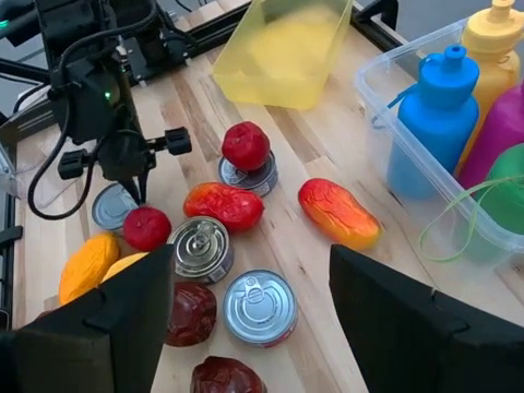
In which direction, rightward or leftward from the camera, would a sideways sweep of the yellow bottle near column 493, row 32 bring it into contact with the wrinkled orange-red mango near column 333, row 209? Leftward.
Suppose the yellow bottle near column 493, row 32 gets nudged to the right in the picture; would it end up more centred? No.
From the camera's own point of view, is the blue bottle near column 438, row 112 toward its left or right? Right.
For an observer opposite the camera and looking at it, does the blue bottle near column 438, row 112 appear to the right of the wrinkled orange-red mango? No.
